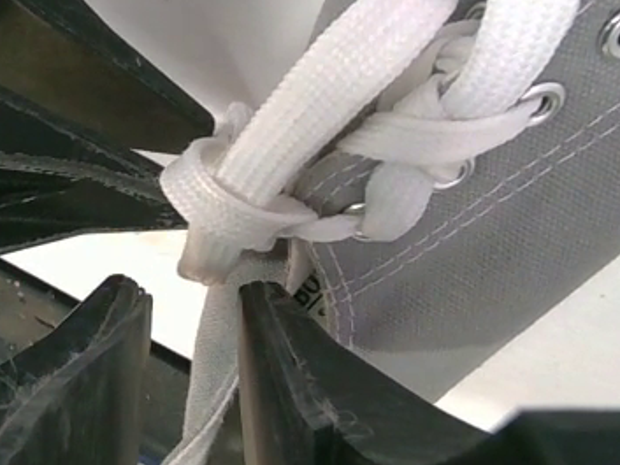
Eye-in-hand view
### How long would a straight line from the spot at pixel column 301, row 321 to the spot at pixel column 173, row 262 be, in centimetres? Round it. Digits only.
13

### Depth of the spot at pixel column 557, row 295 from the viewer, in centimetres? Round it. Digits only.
15

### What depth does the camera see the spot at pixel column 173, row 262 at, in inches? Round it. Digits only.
10

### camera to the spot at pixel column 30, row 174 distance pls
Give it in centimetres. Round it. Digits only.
15

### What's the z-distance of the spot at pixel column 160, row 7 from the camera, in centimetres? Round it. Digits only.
20

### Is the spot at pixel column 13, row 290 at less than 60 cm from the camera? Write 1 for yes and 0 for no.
1

